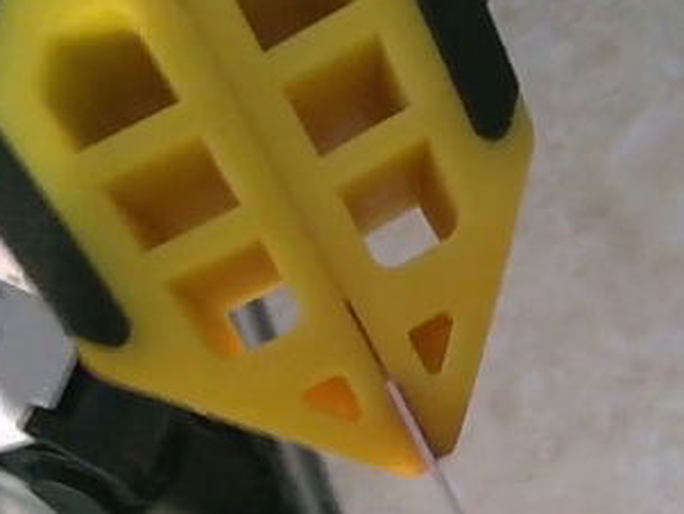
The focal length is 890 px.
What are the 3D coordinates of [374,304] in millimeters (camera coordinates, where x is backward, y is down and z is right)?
(-91, 5, 3)

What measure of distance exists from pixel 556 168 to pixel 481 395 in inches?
5.56

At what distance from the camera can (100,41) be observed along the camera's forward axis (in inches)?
3.40

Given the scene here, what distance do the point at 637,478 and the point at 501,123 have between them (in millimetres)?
276

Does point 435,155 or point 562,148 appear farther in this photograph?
point 562,148

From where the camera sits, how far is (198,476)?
17.26 inches

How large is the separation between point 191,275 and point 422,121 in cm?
2.7

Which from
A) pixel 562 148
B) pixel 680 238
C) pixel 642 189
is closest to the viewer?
pixel 680 238

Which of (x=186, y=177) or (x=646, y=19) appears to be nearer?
(x=186, y=177)

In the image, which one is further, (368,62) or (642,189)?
(642,189)

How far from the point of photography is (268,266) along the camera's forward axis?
9.5 centimetres

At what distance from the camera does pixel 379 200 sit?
0.098 meters

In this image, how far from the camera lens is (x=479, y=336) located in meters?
0.093

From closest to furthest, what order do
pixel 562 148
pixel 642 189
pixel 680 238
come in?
pixel 680 238
pixel 642 189
pixel 562 148

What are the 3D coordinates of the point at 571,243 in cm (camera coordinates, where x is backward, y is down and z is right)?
(-44.0, -0.7, 11.4)

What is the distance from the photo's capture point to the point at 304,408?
0.092m

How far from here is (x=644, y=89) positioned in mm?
474

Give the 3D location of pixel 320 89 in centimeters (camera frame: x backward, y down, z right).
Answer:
(-9.0, -1.6, -0.2)

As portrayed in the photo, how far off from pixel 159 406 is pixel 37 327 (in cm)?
6.8

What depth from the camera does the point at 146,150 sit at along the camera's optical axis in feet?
0.280

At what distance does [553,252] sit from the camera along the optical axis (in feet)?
1.462

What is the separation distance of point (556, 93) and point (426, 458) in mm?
467
